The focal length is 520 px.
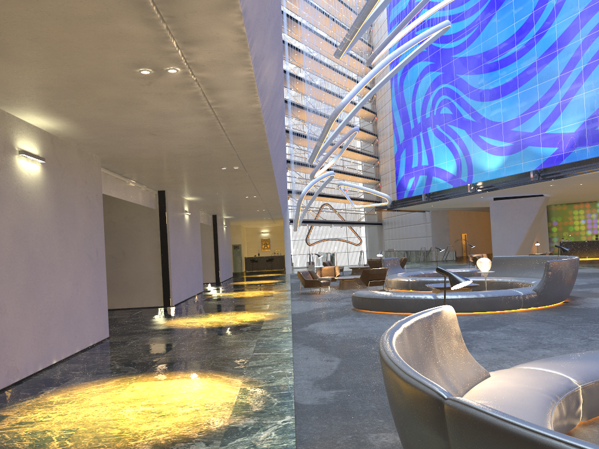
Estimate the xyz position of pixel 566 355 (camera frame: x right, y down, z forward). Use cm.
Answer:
(241, 102, 467)

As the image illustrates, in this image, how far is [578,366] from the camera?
14.0ft

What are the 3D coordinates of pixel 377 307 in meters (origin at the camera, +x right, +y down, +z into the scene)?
(1.69, 1.42, 11.31)

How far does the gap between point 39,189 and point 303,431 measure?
539 centimetres

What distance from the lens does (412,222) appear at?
166 ft

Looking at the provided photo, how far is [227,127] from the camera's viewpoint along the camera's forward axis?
8.10 meters

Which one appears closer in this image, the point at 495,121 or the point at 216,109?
the point at 216,109

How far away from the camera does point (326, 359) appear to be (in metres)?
6.95

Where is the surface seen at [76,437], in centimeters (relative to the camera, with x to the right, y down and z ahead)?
(-190, 167, 442)

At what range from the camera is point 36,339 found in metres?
7.08

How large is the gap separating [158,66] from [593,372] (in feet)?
16.1

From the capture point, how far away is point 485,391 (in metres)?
3.68

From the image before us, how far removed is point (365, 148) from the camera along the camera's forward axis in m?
57.7

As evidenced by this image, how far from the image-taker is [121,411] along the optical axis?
5.11m

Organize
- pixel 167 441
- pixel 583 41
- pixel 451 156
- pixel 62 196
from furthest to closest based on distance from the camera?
pixel 451 156, pixel 583 41, pixel 62 196, pixel 167 441

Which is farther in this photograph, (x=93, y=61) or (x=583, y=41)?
(x=583, y=41)

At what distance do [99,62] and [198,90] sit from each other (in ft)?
4.32

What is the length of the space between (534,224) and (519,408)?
105 ft

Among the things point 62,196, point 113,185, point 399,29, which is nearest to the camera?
point 62,196

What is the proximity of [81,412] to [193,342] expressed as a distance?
3724 millimetres

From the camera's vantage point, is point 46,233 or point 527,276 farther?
point 527,276

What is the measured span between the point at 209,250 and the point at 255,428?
72.5 ft

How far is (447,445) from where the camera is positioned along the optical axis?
1767mm
